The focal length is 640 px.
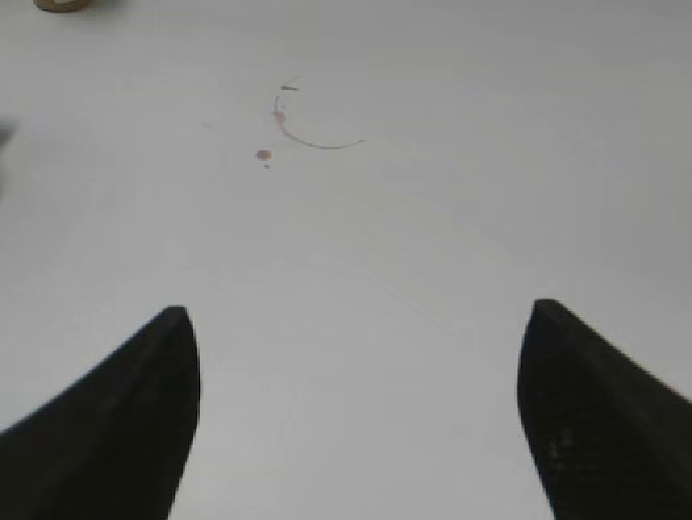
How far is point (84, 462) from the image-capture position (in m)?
0.08

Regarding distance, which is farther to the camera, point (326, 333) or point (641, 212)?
point (641, 212)

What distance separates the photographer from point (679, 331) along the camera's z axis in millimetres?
373

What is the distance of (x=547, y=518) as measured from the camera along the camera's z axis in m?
0.31

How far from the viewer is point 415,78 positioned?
1.609ft

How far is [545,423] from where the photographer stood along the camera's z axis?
0.361 ft

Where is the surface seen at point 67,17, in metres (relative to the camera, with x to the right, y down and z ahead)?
(-0.219, -0.192, 0.512)

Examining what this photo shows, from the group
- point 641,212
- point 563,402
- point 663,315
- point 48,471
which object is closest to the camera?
point 48,471

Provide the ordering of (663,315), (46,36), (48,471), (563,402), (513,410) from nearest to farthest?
(48,471) < (563,402) < (513,410) < (663,315) < (46,36)

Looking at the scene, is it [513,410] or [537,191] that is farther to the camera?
[537,191]

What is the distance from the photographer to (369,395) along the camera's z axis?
0.34 metres

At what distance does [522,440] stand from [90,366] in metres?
0.23

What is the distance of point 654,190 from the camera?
43.4 centimetres

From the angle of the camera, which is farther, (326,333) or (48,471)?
(326,333)

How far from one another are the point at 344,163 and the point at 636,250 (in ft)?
0.65

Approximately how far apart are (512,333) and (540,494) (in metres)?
0.09

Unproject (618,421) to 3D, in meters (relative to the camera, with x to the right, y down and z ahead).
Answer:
(0.035, 0.021, 0.084)

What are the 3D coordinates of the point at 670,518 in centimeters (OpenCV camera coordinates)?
(3.5, 2.8, 7.1)

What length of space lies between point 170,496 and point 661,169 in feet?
1.42

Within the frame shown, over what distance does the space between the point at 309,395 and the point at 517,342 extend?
0.12 m

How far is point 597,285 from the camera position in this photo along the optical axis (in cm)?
38.8

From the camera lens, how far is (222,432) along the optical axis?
33.0 centimetres

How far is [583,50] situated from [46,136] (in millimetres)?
413
